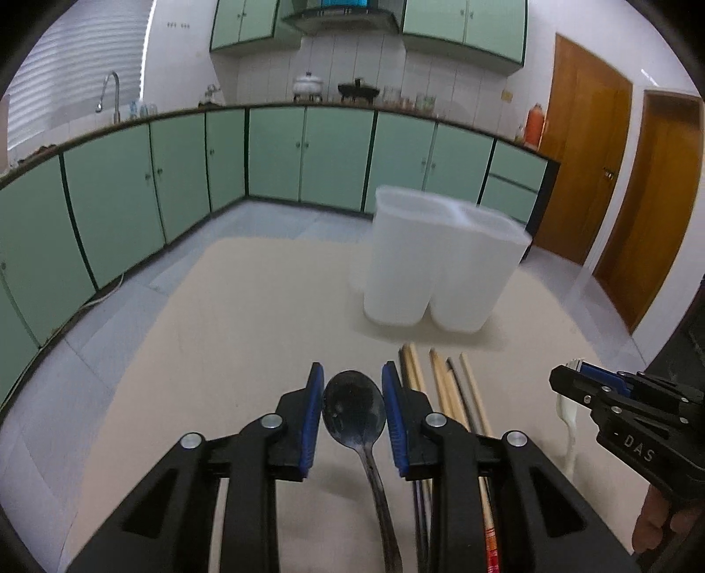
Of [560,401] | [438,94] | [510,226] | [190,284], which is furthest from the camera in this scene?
[438,94]

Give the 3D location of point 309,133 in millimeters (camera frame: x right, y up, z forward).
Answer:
(-284, 1090, 1515)

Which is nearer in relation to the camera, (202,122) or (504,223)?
(504,223)

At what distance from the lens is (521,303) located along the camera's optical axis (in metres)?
0.336

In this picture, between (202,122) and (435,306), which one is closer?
(435,306)

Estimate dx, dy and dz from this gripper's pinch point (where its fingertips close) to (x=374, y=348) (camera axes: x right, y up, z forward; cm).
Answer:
(2.1, -1.1, 11.6)

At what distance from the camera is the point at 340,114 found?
54.98 inches

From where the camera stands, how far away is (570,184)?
5.155 ft

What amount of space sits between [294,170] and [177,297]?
67.26 inches

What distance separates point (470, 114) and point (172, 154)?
2.025 m

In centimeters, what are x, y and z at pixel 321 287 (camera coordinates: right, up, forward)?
(-3.5, 1.4, 30.9)

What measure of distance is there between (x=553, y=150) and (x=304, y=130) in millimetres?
1943

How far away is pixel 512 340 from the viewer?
27.3 centimetres

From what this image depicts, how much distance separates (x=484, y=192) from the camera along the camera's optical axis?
1.446 meters

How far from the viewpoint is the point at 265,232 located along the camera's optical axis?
4.936 ft

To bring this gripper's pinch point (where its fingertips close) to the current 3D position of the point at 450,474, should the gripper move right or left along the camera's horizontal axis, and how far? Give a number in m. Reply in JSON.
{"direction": "right", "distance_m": 0.024}

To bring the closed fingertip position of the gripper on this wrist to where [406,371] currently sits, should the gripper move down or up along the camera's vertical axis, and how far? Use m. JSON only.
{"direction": "down", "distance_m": 0.029}

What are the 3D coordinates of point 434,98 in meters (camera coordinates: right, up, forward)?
(0.513, 1.253, 1.286)

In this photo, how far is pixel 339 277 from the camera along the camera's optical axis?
0.329m

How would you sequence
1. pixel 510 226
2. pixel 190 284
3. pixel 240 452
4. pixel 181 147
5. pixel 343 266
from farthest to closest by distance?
pixel 181 147 → pixel 343 266 → pixel 190 284 → pixel 510 226 → pixel 240 452

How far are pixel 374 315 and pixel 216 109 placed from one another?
1.738 m

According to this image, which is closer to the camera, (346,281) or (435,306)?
(435,306)

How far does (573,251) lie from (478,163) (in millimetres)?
1471

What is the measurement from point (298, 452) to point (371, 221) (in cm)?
183.0

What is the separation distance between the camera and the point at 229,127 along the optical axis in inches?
55.01

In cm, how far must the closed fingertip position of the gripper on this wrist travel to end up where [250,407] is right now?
10.5

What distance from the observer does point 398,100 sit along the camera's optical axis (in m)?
1.352
